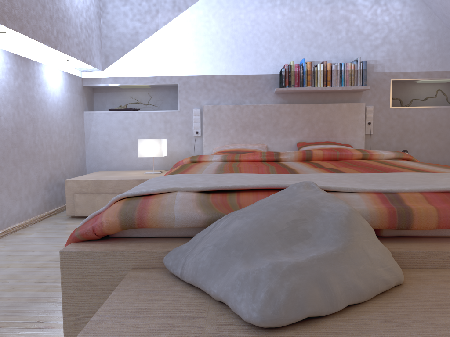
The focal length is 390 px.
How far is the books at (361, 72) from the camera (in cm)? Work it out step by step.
Edge pixels: (358, 58), (358, 86)
Physical span: about 28.3 cm
Span in the image = 86 - 58 = 28 px
Distance = focal length * physical span / span in the image = 390 * 28.3 / 28 = 394.2 cm
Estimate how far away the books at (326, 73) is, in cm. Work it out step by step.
Edge pixels: (328, 61), (326, 87)
Physical span: about 26.2 cm
Span in the image = sqrt((328 - 326)^2 + (87 - 61)^2) = 26 px
Distance = focal length * physical span / span in the image = 390 * 26.2 / 26 = 393.0 cm
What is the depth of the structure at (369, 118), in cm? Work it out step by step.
Edge pixels: (369, 106), (369, 134)
Physical span: about 29.1 cm
Span in the image = 134 - 106 = 28 px
Distance = focal length * physical span / span in the image = 390 * 29.1 / 28 = 405.3 cm
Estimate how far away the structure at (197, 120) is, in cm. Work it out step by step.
Edge pixels: (196, 108), (197, 136)
Physical span: about 29.2 cm
Span in the image = sqrt((197 - 196)^2 + (136 - 108)^2) = 28 px
Distance = focal length * physical span / span in the image = 390 * 29.2 / 28 = 406.7 cm
